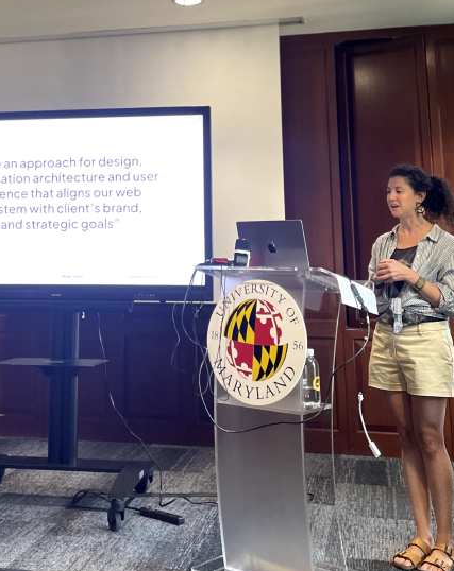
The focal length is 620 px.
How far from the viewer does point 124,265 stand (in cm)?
315

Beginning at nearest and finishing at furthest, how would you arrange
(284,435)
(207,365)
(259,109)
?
(284,435) < (207,365) < (259,109)

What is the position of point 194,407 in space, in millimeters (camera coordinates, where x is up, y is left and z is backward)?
(-779, 214, -4047)

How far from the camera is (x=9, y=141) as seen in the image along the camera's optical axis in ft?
10.5

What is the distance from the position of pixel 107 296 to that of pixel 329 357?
155cm

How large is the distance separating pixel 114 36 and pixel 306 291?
2.80 metres

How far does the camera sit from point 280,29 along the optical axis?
156 inches

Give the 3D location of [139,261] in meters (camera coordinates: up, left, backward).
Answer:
(0.12, 0.44, -3.14)

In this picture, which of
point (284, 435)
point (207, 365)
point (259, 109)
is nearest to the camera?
point (284, 435)

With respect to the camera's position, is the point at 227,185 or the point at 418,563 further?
the point at 227,185

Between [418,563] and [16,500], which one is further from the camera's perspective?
[16,500]

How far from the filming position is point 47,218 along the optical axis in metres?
3.17

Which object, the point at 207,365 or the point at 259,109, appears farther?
the point at 259,109

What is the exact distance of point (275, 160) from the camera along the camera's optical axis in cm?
390

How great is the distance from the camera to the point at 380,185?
158 inches

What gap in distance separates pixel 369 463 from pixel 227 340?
81.5 inches

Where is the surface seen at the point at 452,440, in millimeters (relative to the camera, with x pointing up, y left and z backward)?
(-929, -1349, -3862)

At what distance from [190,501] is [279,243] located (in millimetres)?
1535

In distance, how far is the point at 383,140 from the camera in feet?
13.2

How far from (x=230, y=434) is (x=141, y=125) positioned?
1.71 meters

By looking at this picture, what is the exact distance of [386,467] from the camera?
369 centimetres

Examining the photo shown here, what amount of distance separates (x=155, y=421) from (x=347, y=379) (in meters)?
1.25

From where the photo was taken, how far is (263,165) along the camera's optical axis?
3904 mm
